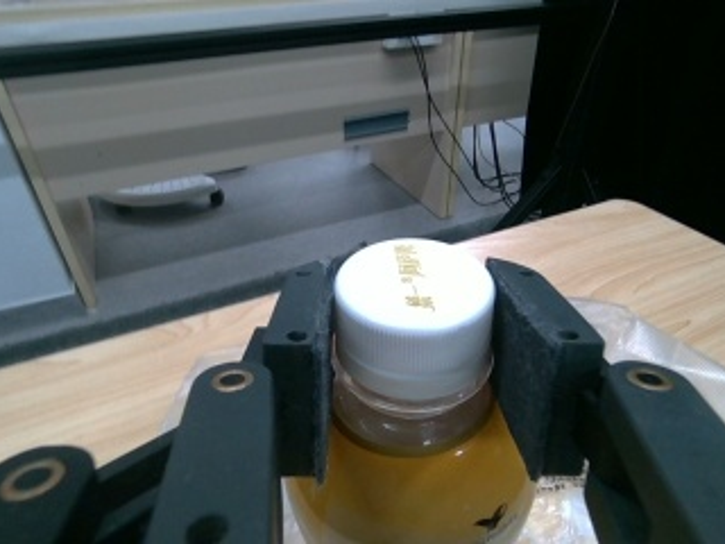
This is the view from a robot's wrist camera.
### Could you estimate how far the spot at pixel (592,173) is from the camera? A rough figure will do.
143 cm

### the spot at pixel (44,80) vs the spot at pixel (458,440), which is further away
the spot at pixel (44,80)

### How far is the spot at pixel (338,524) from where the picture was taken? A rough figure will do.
8 cm

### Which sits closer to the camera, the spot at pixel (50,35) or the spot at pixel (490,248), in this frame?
the spot at pixel (490,248)

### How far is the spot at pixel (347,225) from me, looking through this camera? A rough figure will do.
175 cm

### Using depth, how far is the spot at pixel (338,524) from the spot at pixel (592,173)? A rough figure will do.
155 cm

